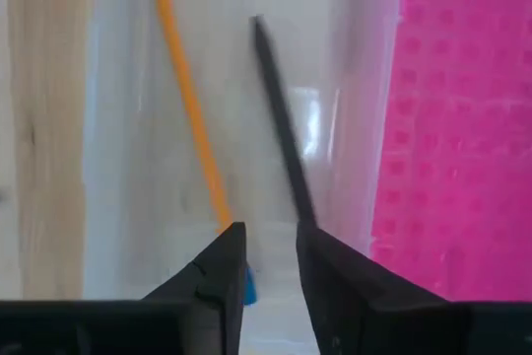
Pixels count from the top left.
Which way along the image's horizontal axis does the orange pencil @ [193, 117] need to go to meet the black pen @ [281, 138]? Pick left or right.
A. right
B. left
A. right
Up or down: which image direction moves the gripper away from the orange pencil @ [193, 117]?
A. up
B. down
B. down
